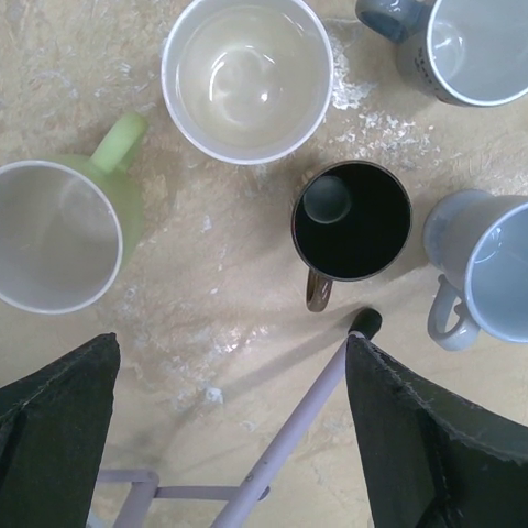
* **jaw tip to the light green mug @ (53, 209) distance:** 23.1cm
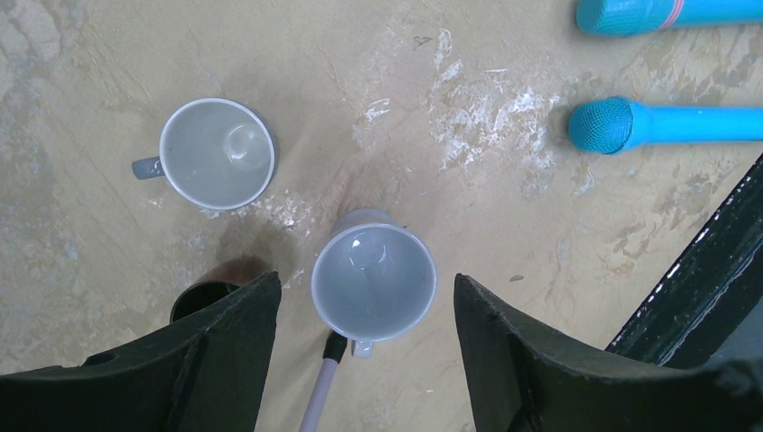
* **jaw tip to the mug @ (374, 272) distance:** 18.6cm
